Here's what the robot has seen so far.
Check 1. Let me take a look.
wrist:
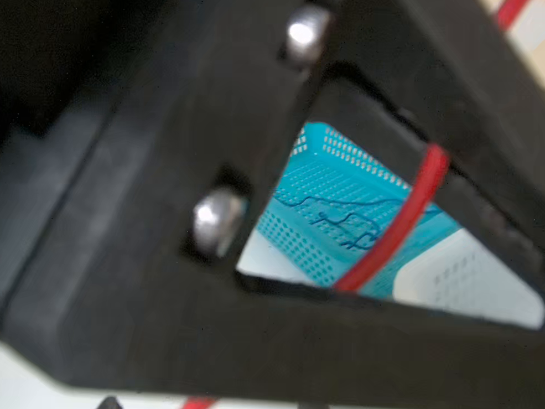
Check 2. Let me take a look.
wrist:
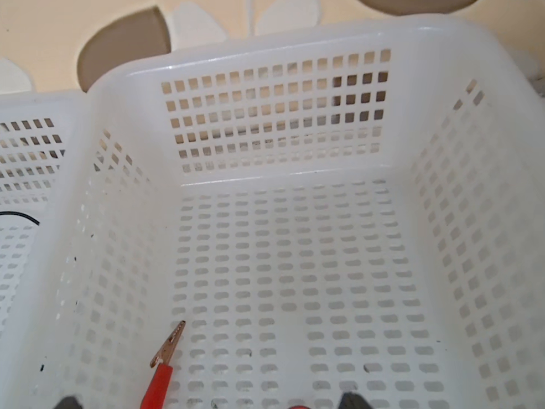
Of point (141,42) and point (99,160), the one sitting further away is point (141,42).
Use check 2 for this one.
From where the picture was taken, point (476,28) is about 24.9 cm away.
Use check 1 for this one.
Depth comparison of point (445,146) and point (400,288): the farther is point (400,288).
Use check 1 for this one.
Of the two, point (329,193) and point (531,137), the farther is point (329,193).
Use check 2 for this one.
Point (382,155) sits 31.4 cm from the camera.
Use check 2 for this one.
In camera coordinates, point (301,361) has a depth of 24.3 cm.
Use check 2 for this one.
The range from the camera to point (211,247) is 29.0 cm.
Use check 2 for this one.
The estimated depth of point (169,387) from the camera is 23.5 cm.
